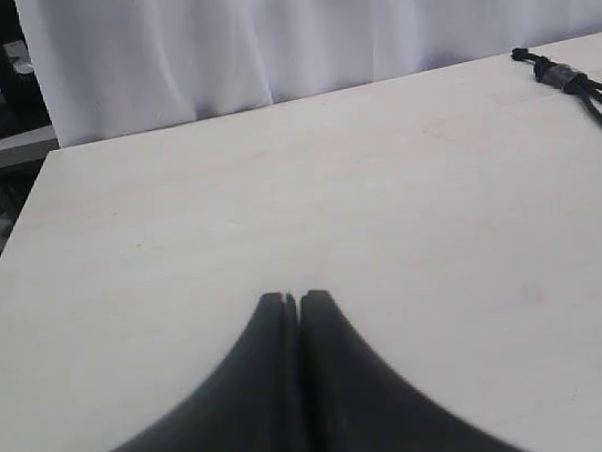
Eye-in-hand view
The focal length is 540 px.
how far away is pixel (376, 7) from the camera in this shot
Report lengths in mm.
627 millimeters.
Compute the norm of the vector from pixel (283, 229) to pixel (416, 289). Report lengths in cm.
Roughly 13.0 centimeters.
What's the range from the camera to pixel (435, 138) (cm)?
I'd estimate 54.5 centimeters.
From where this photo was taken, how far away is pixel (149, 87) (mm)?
It's 630 millimeters away.
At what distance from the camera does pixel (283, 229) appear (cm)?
The camera is 45.7 centimeters from pixel (283, 229).
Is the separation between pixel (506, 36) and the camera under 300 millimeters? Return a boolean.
False
